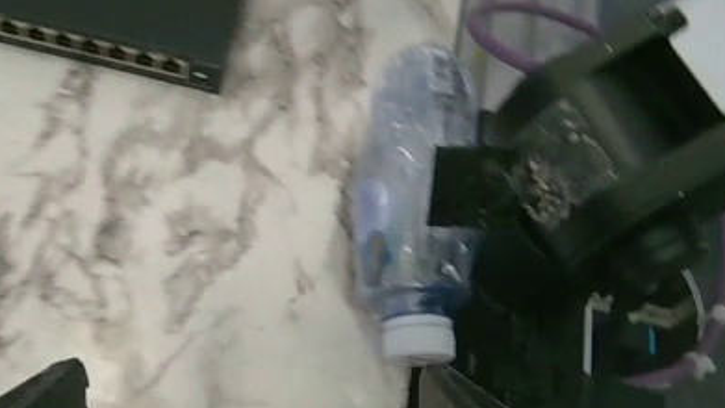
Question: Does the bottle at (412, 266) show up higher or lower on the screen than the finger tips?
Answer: higher

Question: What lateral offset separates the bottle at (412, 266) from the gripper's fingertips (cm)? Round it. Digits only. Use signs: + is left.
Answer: -7

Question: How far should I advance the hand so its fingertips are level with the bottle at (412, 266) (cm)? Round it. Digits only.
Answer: 14

